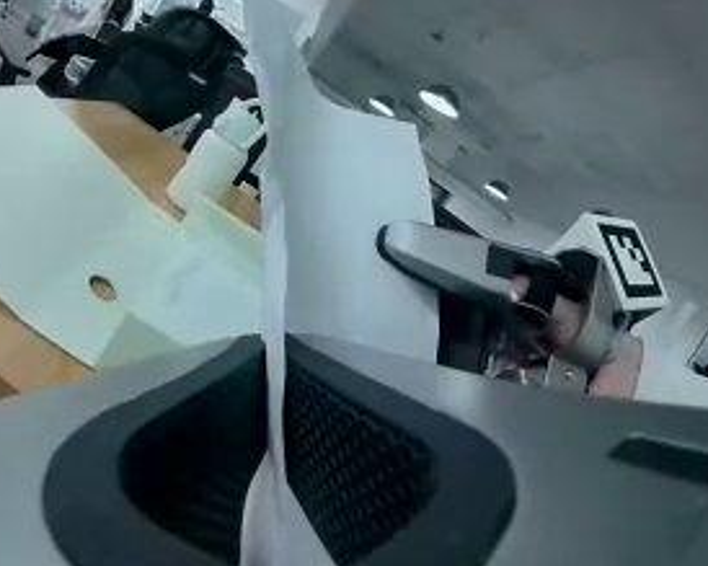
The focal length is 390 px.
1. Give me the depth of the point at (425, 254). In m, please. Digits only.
0.221
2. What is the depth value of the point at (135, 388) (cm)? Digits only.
7.7
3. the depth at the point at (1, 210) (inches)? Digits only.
11.2
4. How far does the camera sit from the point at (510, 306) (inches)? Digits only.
8.7
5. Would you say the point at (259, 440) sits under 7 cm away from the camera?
No
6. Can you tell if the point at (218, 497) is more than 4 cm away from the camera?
Yes
